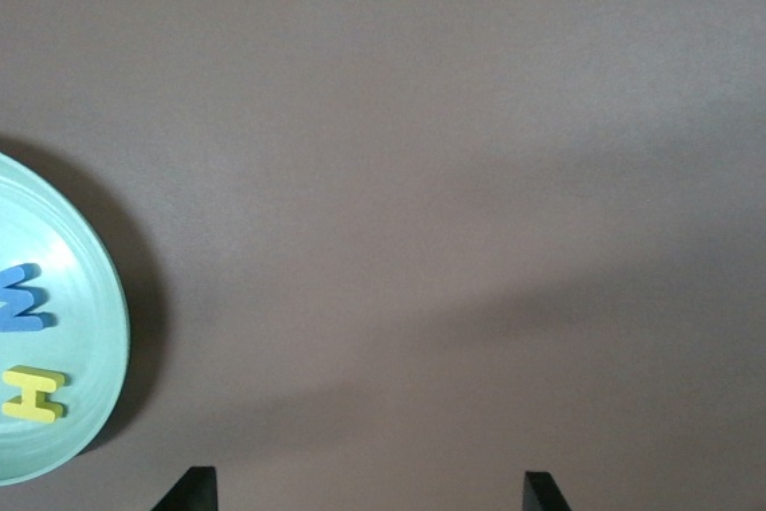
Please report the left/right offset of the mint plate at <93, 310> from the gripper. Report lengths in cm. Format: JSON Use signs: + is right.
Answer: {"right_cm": -16.9}
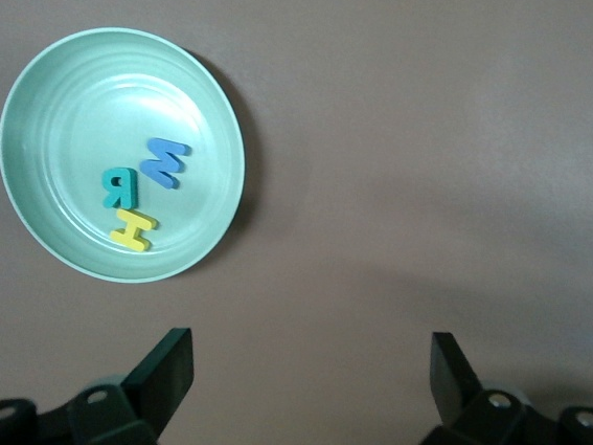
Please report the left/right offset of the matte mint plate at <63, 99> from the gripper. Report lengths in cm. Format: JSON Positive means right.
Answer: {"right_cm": -21.5}
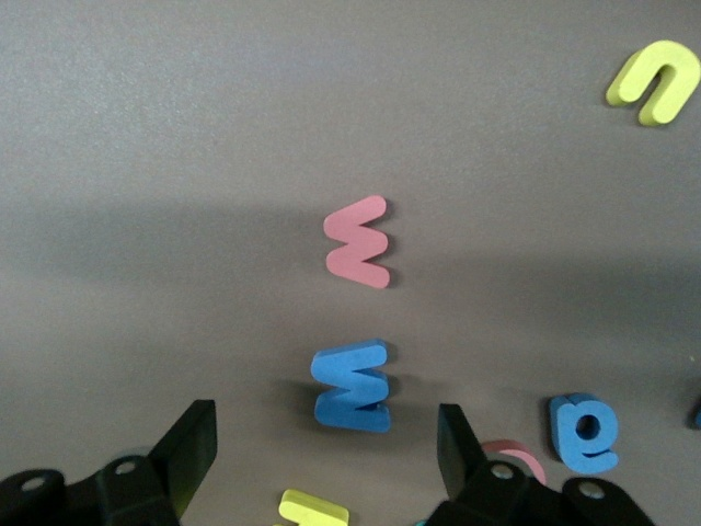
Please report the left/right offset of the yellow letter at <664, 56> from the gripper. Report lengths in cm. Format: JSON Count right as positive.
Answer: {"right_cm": 11.8}
